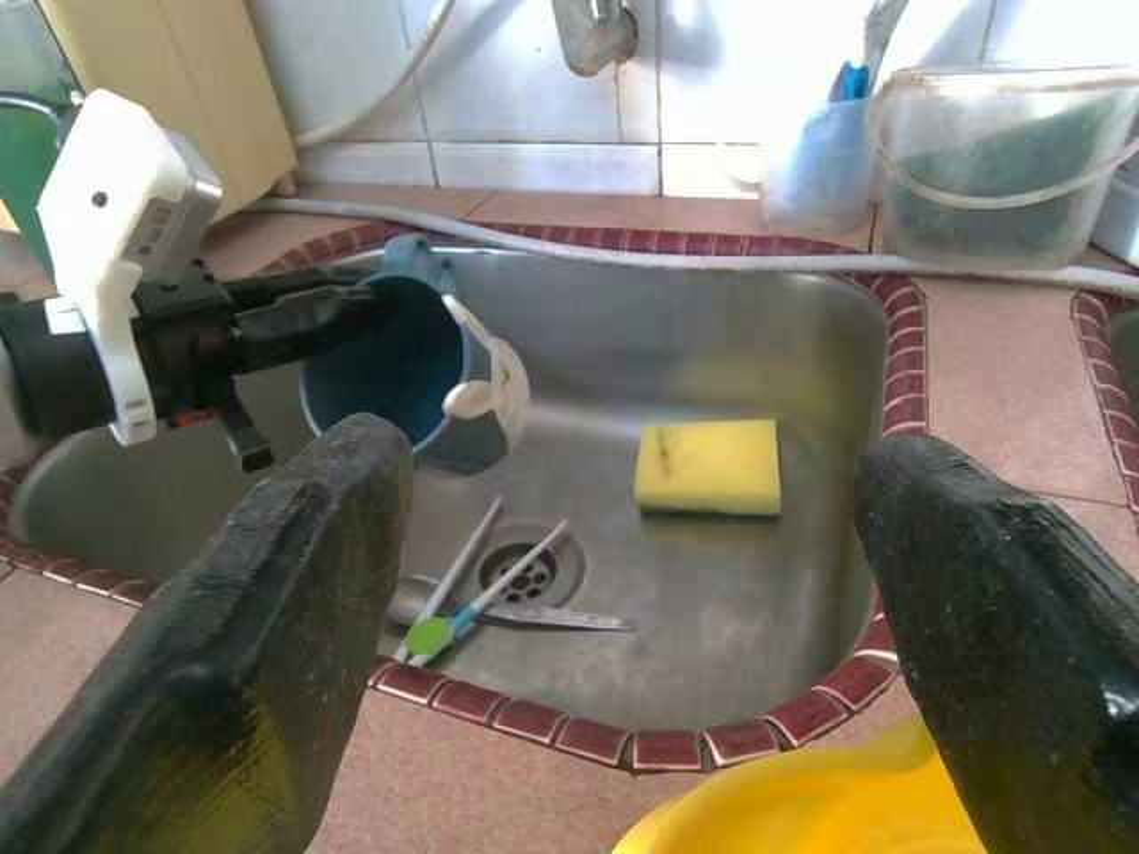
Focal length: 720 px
Along the horizontal axis of the image, is the mug left or right of the yellow sponge?
Left.

The mug: which way does the yellow dish near column 880, row 796 have to move to get there, right or left?
Left.

The location of the tap near column 595, row 27: how do I move the mug near column 468, row 399 there, using the camera's left/right, up/down and forward/back? (Unit: cm)
Right by 5.3 cm, up by 22.0 cm, forward by 14.5 cm.

Would getting the mug to the yellow dish near column 880, row 796 involve moving it closer to the camera or farther from the camera?
Closer.

Would getting the yellow dish near column 880, row 796 to the yellow sponge involve moving it closer to the camera or farther from the camera?
Farther.

